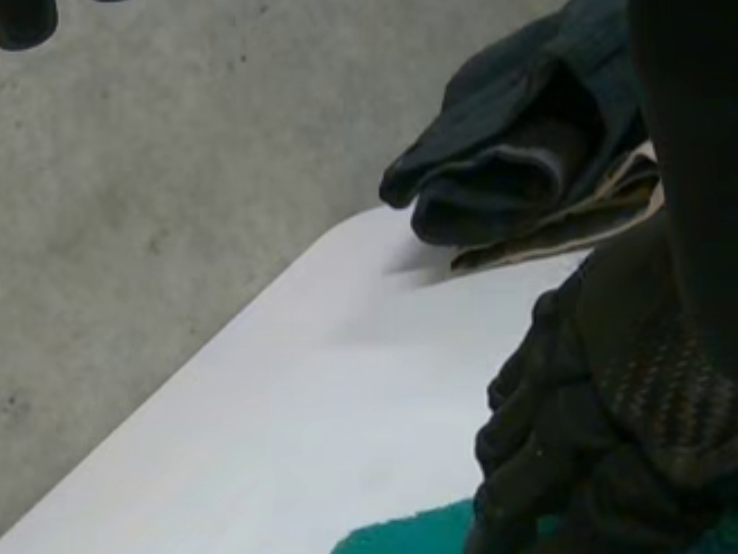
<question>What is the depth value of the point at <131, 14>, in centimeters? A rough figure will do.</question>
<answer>Looks like 83 centimeters.</answer>
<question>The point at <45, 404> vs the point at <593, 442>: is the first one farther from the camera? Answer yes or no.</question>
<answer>Yes</answer>
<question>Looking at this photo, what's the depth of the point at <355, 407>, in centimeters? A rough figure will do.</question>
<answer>About 55 centimeters.</answer>
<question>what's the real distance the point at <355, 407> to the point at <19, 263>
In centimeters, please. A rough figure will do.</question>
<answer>Roughly 33 centimeters.</answer>
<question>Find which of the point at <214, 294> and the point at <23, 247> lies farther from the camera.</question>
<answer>The point at <214, 294>, by depth.</answer>
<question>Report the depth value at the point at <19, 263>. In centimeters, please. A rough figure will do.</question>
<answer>The depth is 70 centimeters.</answer>
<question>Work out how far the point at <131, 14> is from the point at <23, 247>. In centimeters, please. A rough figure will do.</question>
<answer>Looks like 27 centimeters.</answer>
